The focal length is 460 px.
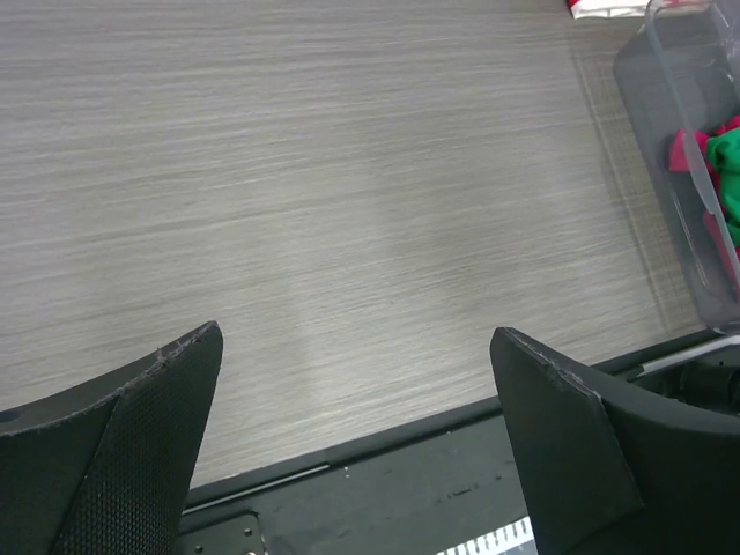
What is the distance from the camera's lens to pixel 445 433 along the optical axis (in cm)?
44.8

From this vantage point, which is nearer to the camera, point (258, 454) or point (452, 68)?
point (258, 454)

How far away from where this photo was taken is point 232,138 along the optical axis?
0.436 m

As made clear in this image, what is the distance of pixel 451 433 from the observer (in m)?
0.448

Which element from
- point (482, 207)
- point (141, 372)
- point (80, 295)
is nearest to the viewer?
point (141, 372)

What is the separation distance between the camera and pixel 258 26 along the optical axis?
0.462m

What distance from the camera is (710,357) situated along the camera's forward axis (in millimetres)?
545

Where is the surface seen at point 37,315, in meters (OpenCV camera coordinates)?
(-0.275, 0.029, 0.370)

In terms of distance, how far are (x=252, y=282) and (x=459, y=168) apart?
0.254 meters

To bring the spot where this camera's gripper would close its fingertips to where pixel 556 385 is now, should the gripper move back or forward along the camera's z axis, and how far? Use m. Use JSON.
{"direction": "back", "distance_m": 0.048}

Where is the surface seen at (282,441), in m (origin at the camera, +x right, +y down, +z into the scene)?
(-0.080, 0.145, 0.407)

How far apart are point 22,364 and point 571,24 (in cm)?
70.1

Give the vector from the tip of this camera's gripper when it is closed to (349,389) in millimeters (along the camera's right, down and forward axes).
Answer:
(-17, 85, 281)

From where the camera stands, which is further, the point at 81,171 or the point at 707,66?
the point at 707,66

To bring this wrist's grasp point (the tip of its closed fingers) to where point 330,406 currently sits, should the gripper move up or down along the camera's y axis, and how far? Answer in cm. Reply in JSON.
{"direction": "down", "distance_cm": 10.0}

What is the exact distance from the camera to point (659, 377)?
1.708 feet

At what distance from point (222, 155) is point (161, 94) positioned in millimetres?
80

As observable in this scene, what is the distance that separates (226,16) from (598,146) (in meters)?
0.450

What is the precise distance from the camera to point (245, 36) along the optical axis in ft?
1.496

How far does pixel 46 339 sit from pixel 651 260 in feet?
2.101

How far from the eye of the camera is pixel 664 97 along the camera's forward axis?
555 mm

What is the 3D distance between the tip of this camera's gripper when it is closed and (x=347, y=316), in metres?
0.292

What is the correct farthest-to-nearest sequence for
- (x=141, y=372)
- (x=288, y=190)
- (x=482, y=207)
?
(x=482, y=207), (x=288, y=190), (x=141, y=372)

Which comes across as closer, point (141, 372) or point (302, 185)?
point (141, 372)

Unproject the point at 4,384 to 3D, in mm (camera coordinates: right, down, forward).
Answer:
(-292, 83, 357)

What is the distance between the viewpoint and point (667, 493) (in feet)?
0.214

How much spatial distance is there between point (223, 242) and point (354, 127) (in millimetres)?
179
